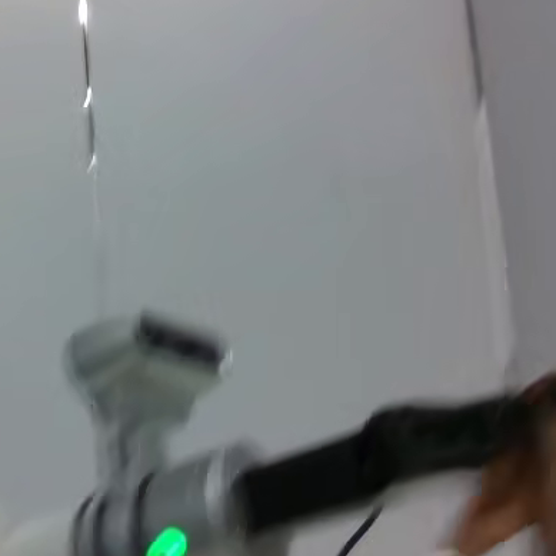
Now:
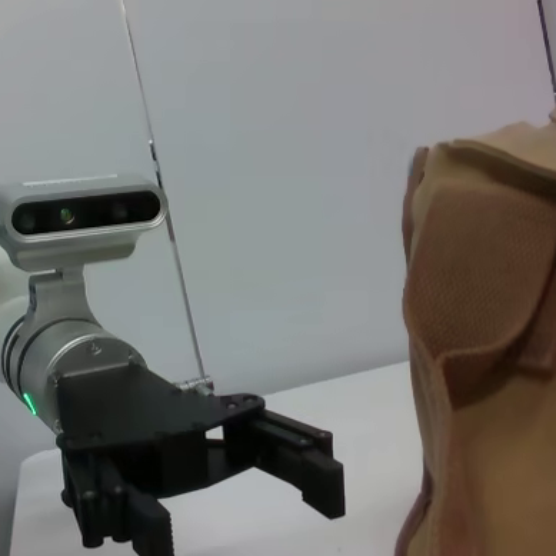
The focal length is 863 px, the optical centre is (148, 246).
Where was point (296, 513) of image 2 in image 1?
out of view
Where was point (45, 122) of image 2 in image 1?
[0, 315]
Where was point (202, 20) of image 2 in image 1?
[175, 237]
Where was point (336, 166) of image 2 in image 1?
[294, 403]
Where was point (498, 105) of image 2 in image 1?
[458, 364]
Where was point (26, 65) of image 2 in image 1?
out of view
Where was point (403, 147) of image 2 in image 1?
[363, 393]
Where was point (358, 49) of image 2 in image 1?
[324, 288]
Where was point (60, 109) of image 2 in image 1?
[19, 304]
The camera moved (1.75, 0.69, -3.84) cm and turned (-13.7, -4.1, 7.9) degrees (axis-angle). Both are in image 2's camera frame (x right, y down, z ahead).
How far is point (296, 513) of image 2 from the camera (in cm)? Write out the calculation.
Same point in image 1: out of view, so can't triangulate
Estimated depth ≈ 67.0 cm
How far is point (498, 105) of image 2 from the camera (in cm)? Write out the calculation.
Same point in image 1: (458, 364)
Lens distortion: small
Corrected for the turn = (458, 364) rotated by (13.7, 4.1, -7.9) degrees = (530, 108)
Parallax in x = 530 − 498 = 32 px
Pixels from centre = 530 − 148 = 382 px
Depth = (focal length × move right − pixels from centre × move ahead) / parallax = (863 × 1.75 − 382 × (-3.84)) / 32 = (1510.25 − (-1466.88)) / 32 = 2977.13 / 32 = 93.0 cm
